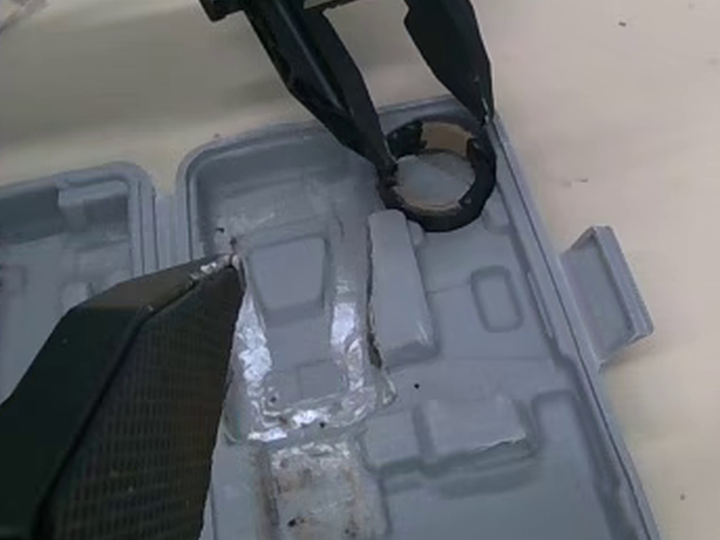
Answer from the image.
Depth to the point at <407, 170>, please. 31.5cm
Report the depth value at the point at <260, 222>. 31.1cm
I'd like the distance from the camera to the point at <585, 72>. 34.6cm
